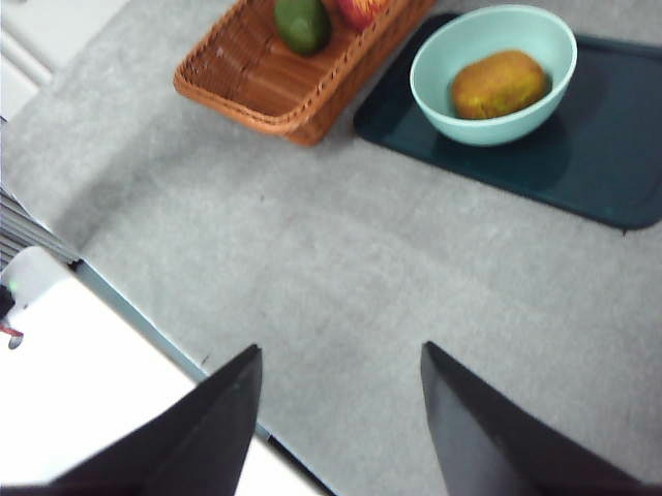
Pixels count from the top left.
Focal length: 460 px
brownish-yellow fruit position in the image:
<497, 85>
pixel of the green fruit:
<302, 23>
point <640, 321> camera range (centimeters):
29.1
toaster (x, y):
Not in the image
